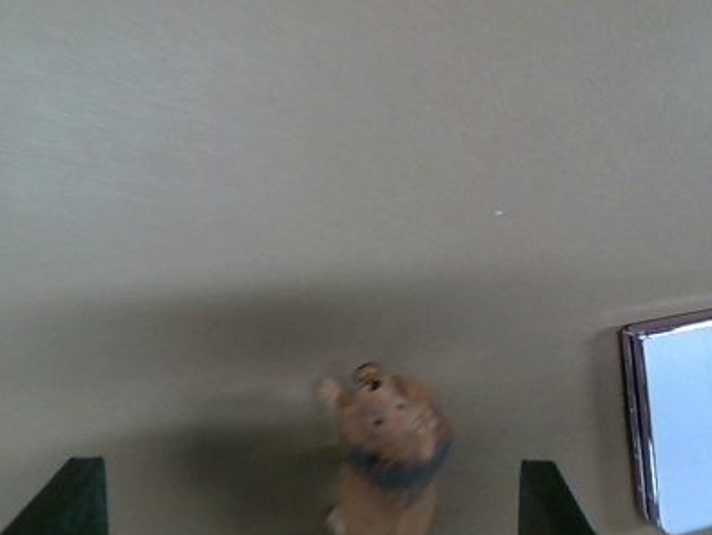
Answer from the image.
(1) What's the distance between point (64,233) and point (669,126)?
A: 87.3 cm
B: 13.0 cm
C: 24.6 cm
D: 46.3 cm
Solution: C
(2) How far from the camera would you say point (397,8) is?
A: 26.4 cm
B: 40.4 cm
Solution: A
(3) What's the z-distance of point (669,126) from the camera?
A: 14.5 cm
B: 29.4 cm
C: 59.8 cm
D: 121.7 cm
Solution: B
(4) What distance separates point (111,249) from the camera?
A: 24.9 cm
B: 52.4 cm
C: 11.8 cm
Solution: A
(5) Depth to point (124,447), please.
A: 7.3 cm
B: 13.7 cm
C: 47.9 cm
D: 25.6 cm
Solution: D
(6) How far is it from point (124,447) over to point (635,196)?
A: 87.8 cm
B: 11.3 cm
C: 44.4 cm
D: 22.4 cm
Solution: D
